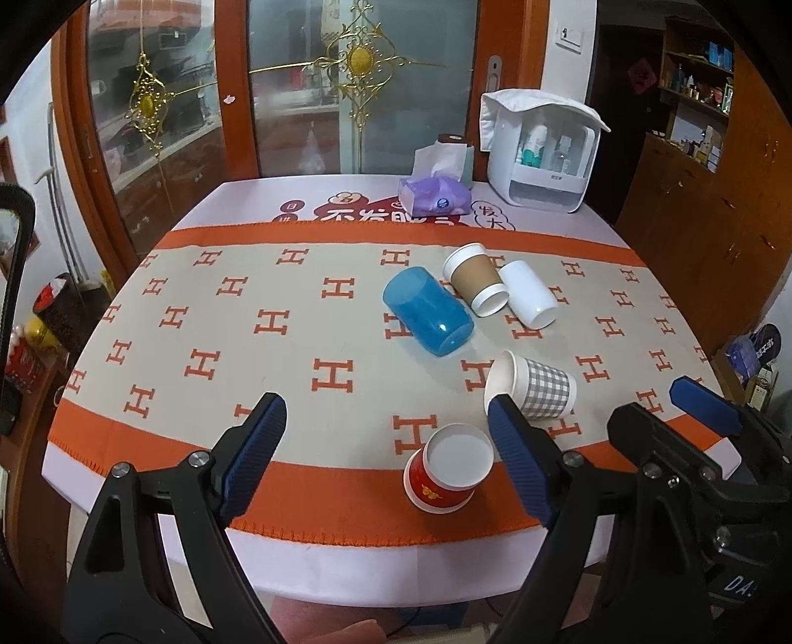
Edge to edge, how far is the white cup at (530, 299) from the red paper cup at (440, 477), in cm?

20.5 centimetres

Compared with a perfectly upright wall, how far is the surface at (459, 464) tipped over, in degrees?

88 degrees

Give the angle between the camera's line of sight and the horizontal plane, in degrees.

47 degrees

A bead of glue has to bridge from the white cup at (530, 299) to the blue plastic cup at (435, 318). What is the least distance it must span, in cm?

8.3 centimetres

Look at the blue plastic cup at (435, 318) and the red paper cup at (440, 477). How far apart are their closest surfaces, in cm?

12.4 centimetres

